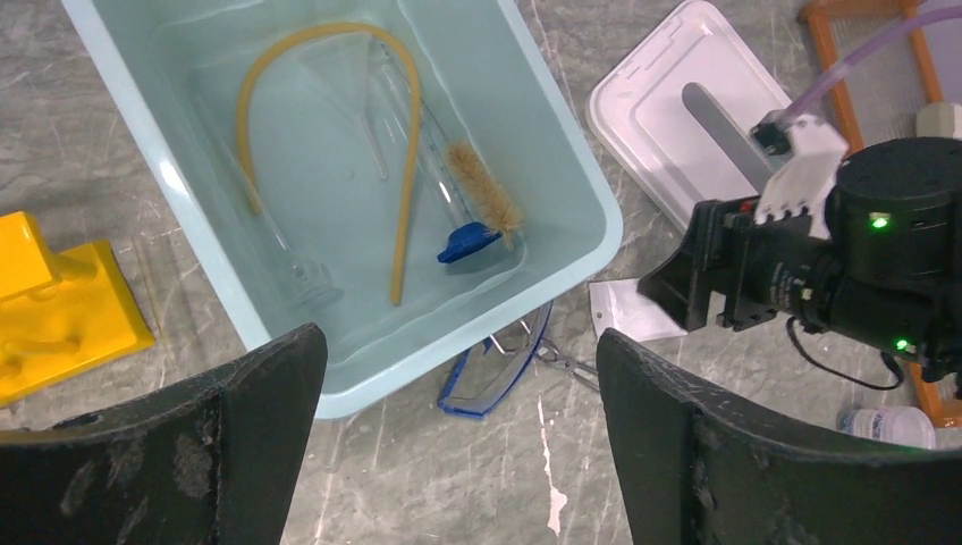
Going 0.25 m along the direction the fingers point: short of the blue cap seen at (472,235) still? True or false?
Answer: False.
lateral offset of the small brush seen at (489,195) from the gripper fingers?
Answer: Right 0.011 m.
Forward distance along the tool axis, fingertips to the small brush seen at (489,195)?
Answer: Approximately 0.192 m.
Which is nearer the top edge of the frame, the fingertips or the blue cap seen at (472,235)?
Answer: The blue cap seen at (472,235).
